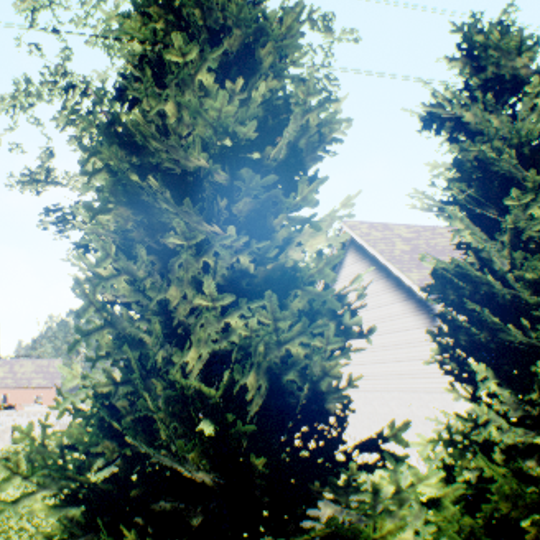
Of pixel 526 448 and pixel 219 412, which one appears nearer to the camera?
pixel 219 412

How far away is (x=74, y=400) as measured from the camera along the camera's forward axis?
7.24 metres

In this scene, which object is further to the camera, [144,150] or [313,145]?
[313,145]

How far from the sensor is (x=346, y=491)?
598 centimetres

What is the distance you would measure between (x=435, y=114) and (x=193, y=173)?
19.3 ft

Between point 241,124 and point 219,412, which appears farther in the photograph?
point 241,124

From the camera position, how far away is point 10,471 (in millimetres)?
5760

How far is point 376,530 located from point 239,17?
6199mm

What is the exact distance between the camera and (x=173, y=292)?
597 centimetres

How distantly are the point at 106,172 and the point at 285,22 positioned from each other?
3.19 metres

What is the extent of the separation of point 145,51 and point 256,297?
13.3 ft

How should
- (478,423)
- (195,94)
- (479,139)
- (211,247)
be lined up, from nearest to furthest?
(211,247) < (195,94) < (478,423) < (479,139)

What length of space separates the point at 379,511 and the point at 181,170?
4546 millimetres

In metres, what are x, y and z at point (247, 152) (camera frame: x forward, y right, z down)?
(7.57, -0.35, -1.73)

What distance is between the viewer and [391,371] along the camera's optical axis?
76.4 ft

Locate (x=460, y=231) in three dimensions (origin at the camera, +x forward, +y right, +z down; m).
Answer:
(8.92, 2.95, -0.66)

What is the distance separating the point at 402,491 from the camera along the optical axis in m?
5.66

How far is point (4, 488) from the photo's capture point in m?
5.69

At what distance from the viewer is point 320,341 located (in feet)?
19.4

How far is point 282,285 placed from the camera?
21.2ft

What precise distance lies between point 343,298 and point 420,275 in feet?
50.6

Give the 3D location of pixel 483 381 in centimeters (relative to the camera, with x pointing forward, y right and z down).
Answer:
(925, 332, 172)

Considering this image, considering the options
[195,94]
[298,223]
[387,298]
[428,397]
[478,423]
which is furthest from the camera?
[387,298]
